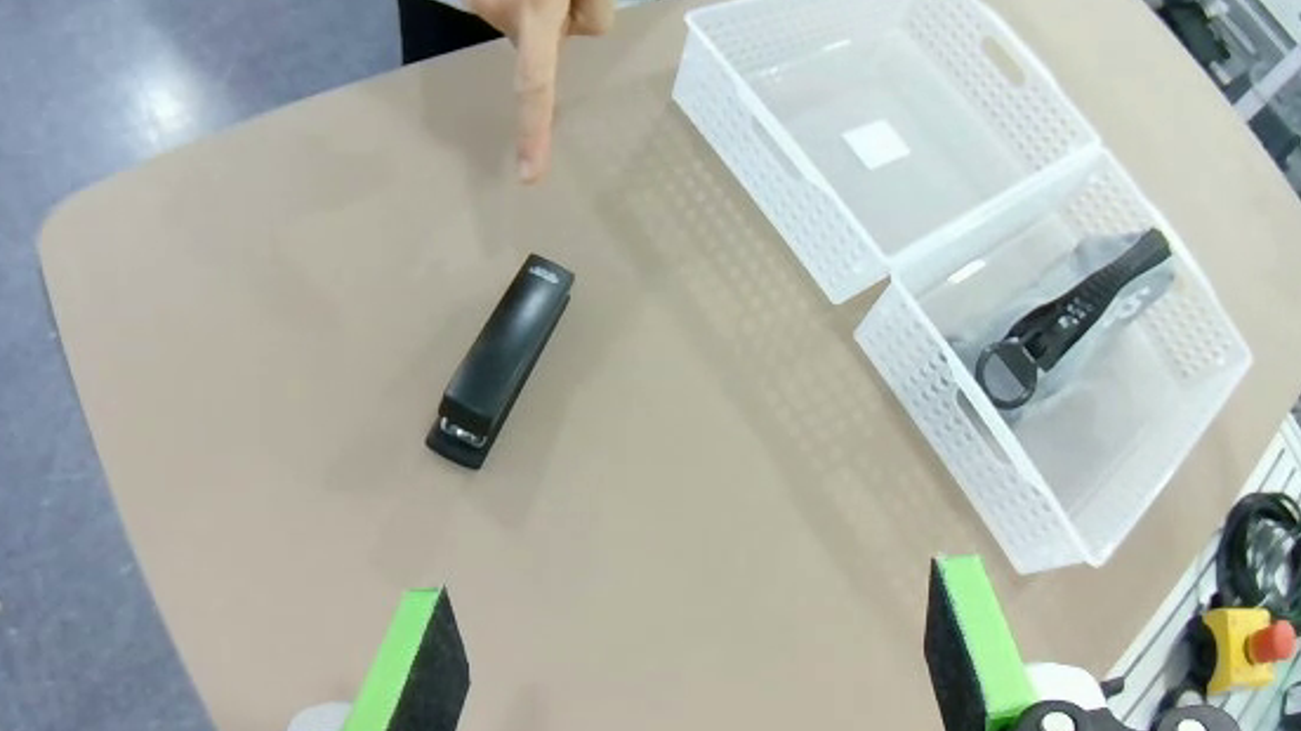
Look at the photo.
the black stapler at column 484, row 387 measured width (m)	0.031
the black stapler at column 484, row 387 size along longest axis (m)	0.119
